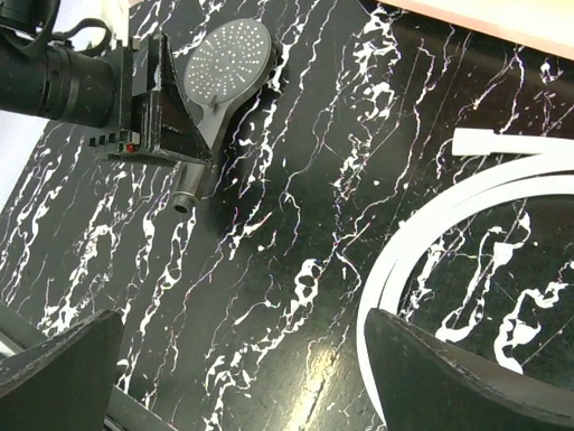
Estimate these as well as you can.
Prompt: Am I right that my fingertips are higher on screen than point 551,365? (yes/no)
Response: Yes

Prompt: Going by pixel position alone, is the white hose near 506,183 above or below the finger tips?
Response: Above

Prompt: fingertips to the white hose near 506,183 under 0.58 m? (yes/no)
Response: Yes

